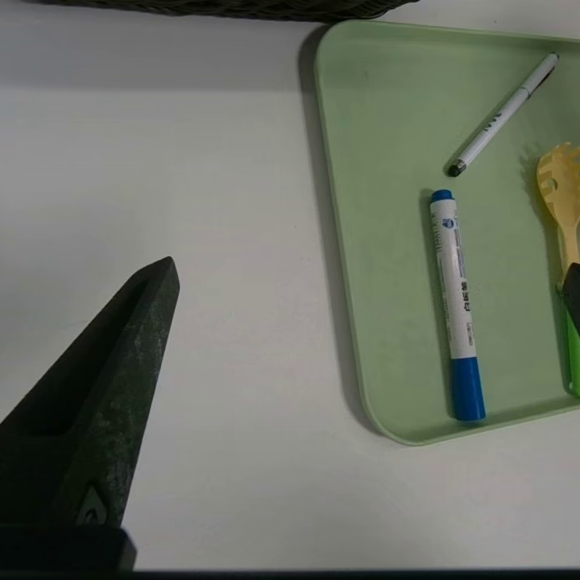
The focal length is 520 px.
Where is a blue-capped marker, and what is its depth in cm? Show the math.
Position in the image: (467, 393)
Opposite edges: (439, 190), (470, 420)
Size in pixels = √((470 - 439)² + (420 - 190)²) = 232 px
Physical size ≈ 14.4 cm
Distance = focal length · physical size / size in pixels = 520 · 14.4 / 232 = 32.3 cm
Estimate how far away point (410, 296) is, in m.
0.326
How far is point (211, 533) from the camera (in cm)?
27.1
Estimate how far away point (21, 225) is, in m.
0.264
